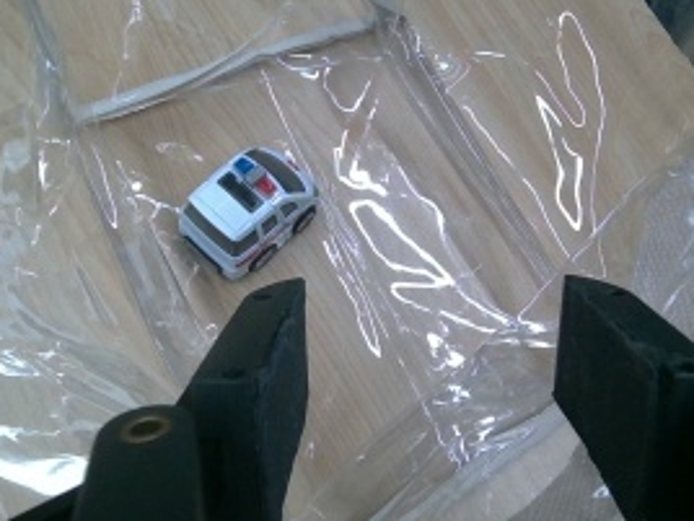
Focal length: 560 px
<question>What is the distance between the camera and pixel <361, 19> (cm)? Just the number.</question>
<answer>32.8</answer>
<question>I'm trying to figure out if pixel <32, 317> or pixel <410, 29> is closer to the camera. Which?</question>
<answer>pixel <32, 317></answer>
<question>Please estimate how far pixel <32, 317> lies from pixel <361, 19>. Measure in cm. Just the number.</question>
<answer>23.1</answer>
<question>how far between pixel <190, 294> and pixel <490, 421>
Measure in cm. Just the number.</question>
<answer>15.4</answer>
